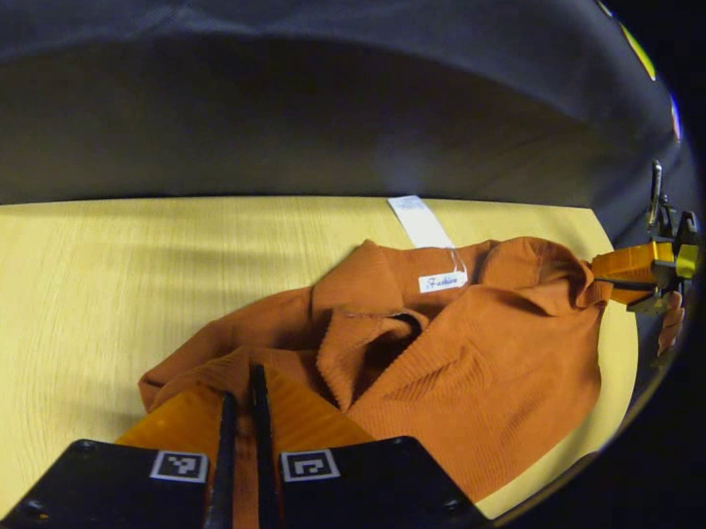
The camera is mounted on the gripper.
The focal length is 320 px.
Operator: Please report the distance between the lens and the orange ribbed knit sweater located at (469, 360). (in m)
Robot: 0.221m from the camera.
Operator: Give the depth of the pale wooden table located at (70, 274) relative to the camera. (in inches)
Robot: It's about 6.8in away.
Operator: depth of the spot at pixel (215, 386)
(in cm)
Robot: 10.9cm.
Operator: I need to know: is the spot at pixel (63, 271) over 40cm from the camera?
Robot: no
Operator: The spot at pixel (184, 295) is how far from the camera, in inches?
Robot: That's 8.1in.
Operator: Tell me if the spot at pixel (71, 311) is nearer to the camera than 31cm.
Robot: yes
